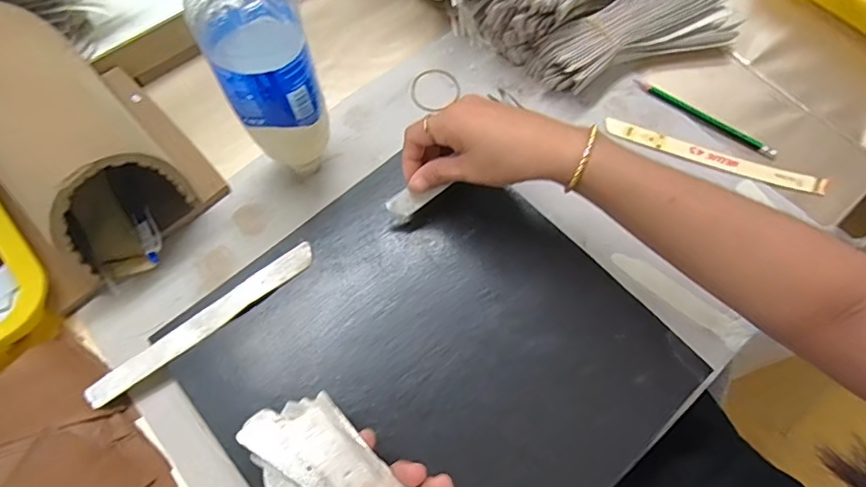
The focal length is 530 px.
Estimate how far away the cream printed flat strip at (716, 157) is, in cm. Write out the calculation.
Opposite edges: (604, 125), (825, 189)
Physical span ≈ 21.5 cm
Span in the image = √((825 − 604)² + (189 − 125)²) = 230 px
Distance from the camera = focal length × physical span ÷ span in the image = 530 × 21.5 ÷ 230 = 49.5 cm
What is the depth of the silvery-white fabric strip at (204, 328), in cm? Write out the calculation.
Opposite edges: (87, 402), (312, 250)
Physical span ≈ 21.0 cm
Span in the image = √((312 − 87)² + (402 − 250)²) = 272 px
Distance from the camera = focal length × physical span ÷ span in the image = 530 × 21.0 ÷ 272 = 40.9 cm
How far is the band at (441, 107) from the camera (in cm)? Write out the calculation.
Opposite edges: (409, 90), (461, 90)
Physical span ≈ 5.2 cm
Span in the image = 461 − 409 = 52 px
Distance from the camera = focal length × physical span ÷ span in the image = 530 × 5.2 ÷ 52 = 53.0 cm
